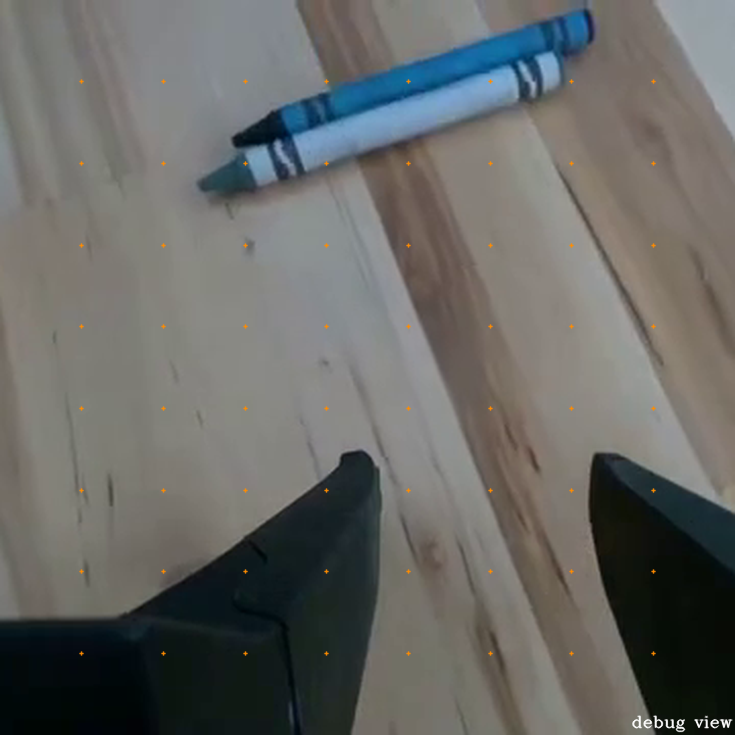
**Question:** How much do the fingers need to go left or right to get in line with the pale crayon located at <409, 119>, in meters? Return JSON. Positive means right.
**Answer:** {"right_m": -0.017}

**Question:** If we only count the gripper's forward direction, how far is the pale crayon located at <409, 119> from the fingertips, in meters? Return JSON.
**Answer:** {"estimate_m": 0.071}

